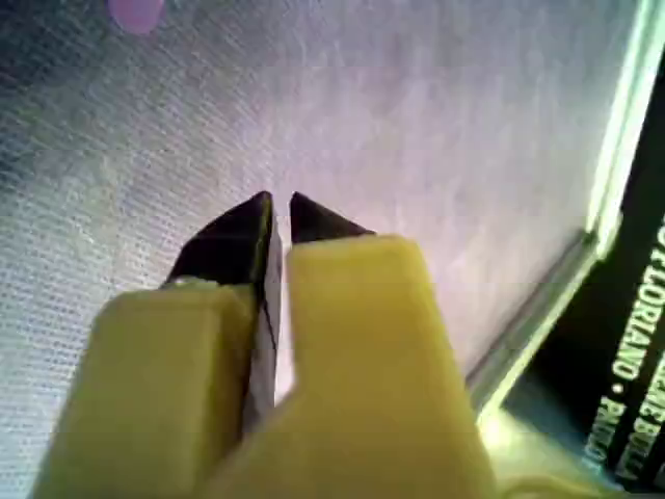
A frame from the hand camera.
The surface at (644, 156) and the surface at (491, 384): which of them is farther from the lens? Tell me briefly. The surface at (644, 156), I'd say.
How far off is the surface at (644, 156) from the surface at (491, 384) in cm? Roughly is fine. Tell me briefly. Around 28 cm, point to point.
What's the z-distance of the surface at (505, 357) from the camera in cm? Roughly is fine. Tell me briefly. 45 cm, roughly.
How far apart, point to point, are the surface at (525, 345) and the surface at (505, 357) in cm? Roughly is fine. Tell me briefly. 2 cm
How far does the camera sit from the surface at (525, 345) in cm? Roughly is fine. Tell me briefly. Approximately 45 cm.
